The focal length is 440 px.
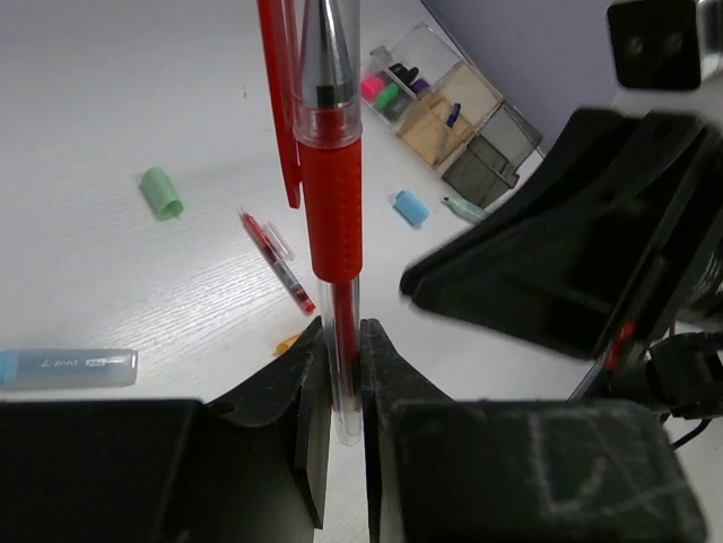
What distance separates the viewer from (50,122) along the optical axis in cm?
38.0

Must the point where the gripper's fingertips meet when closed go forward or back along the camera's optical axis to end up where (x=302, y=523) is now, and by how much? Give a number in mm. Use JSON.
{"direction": "back", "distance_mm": 69}

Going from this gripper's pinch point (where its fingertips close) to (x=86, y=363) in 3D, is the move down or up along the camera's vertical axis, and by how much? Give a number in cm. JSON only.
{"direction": "down", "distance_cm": 4.3}

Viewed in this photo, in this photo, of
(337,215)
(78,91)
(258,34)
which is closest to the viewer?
(337,215)

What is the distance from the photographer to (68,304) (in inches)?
12.84

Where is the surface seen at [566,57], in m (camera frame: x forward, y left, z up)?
(0.717, -0.330, 0.361)

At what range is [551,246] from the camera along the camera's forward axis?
0.16 meters

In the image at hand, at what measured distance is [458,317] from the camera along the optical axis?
0.542 ft

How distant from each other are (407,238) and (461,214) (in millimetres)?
104

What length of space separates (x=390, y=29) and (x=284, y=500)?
76.6 centimetres

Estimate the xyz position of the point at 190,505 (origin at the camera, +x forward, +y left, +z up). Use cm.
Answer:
(3.9, 1.6, -2.0)

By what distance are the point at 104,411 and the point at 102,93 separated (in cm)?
48.2

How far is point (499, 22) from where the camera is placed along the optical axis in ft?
2.51

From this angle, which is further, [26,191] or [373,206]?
[373,206]

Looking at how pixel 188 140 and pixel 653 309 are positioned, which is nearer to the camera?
pixel 653 309

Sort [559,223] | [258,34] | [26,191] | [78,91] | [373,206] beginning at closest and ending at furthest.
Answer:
1. [559,223]
2. [26,191]
3. [78,91]
4. [373,206]
5. [258,34]

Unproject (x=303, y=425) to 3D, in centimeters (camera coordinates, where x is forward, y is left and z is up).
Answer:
(8.0, 1.1, -2.7)

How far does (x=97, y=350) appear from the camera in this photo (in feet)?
1.03

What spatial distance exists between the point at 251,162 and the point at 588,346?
0.38 meters

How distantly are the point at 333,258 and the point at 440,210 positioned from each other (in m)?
0.50

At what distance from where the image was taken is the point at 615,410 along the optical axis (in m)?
0.03

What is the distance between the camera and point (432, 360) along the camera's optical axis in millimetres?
459

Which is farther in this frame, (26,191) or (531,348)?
(531,348)

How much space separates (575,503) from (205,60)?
0.56 metres

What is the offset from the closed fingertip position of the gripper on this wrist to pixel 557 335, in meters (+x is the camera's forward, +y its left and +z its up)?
(0.028, -0.083, -0.007)

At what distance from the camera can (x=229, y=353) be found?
366 millimetres

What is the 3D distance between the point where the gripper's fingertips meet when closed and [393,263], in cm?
34.6
